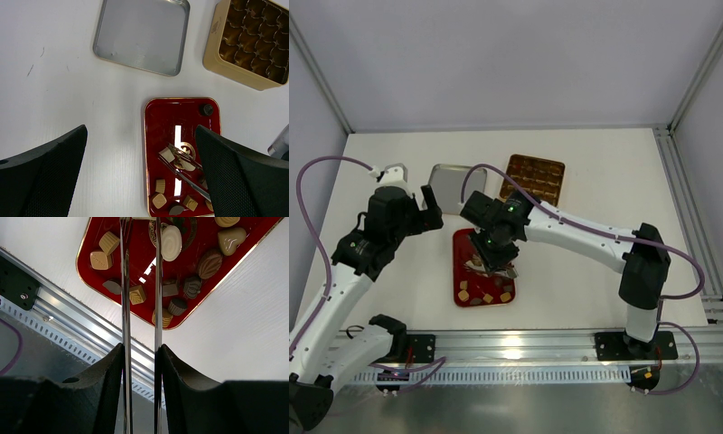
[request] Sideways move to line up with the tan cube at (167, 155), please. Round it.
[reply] Right by 2 inches
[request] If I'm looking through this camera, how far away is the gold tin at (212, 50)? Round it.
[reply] Approx. 14 inches
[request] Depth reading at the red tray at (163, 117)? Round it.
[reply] Approx. 14 inches
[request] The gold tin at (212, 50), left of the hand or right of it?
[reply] Right
